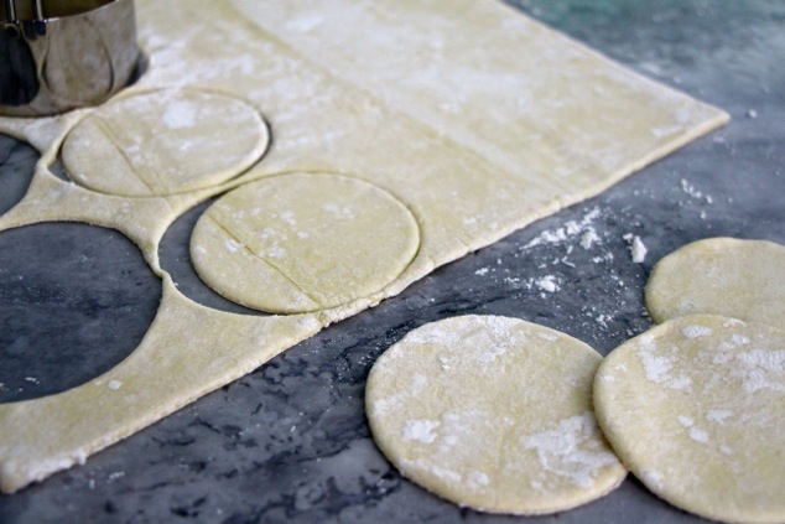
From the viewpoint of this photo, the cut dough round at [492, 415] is 396 mm away.
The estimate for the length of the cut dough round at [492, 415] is 83 mm.
